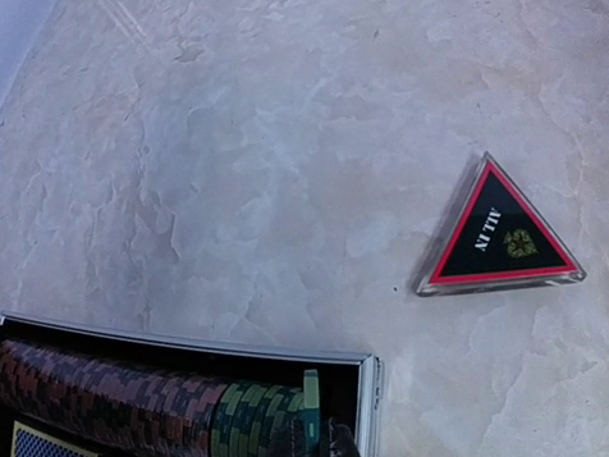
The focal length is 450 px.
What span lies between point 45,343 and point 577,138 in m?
0.275

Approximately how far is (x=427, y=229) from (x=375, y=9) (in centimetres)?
14.8

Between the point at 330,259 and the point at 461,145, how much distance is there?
0.081 meters

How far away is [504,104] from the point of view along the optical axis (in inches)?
7.92

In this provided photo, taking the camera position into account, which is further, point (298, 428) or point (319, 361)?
point (319, 361)

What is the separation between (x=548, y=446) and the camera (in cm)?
14.1

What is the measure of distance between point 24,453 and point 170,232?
144mm

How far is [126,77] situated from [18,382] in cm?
22.6

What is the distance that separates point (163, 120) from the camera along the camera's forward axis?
0.271 metres

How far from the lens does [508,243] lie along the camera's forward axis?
0.547 feet

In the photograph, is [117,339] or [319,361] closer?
[319,361]

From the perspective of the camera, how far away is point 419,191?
0.199 m

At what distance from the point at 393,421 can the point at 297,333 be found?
5.6cm

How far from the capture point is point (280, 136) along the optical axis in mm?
235

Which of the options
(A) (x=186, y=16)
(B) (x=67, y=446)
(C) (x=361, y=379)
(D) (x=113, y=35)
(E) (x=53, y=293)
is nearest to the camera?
(C) (x=361, y=379)

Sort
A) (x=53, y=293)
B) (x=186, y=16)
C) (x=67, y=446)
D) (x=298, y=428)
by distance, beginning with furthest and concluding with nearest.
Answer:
(x=186, y=16)
(x=53, y=293)
(x=67, y=446)
(x=298, y=428)

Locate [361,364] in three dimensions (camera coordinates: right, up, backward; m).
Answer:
(0.019, -0.045, -0.146)

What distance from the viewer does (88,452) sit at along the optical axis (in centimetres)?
17.0

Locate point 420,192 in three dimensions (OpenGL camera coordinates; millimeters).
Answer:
(52, 16, -198)

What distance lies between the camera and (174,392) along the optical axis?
0.502 feet

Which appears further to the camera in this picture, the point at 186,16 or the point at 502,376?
the point at 186,16

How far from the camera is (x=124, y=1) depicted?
1.182ft

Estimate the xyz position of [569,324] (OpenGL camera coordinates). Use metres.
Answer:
(0.105, -0.038, -0.156)
